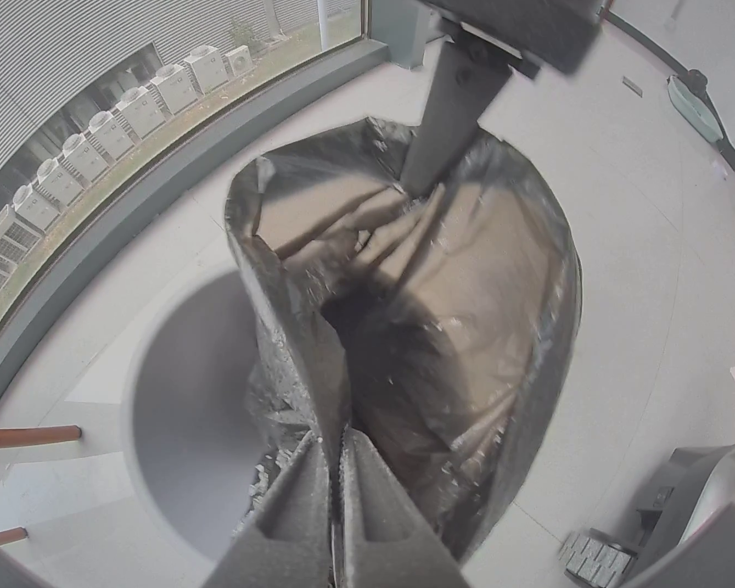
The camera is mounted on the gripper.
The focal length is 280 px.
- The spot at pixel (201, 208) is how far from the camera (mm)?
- 467 millimeters.
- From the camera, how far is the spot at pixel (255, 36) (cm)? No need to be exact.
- 43 centimeters.
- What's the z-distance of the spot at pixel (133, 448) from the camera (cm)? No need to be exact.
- 13 centimeters.
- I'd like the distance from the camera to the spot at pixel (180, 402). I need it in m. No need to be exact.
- 0.18 meters.
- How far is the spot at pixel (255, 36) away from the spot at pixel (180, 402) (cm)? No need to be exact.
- 67 centimeters.
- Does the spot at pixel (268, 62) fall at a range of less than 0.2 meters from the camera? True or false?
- False.
